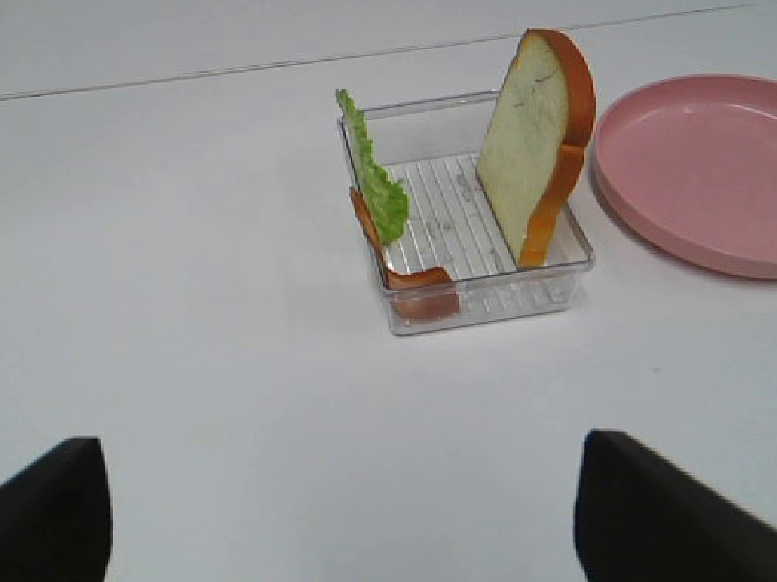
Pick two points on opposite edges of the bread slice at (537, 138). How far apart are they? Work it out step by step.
Physical size ≈ 13.9 cm
Endpoints: (505, 240), (570, 39)
Apparent size = √((570 - 505)² + (240 - 39)²) = 211 px
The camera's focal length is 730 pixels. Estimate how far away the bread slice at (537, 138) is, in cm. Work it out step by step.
Distance from the camera = focal length · physical size / apparent size = 730 · 13.9 / 211 = 48.1 cm
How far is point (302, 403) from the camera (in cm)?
44.7
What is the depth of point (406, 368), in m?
0.460
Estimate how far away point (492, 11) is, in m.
0.745
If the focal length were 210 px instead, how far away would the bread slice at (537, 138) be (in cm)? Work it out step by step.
Distance from the camera = focal length · physical size / apparent size = 210 · 13.9 / 211 = 13.8 cm
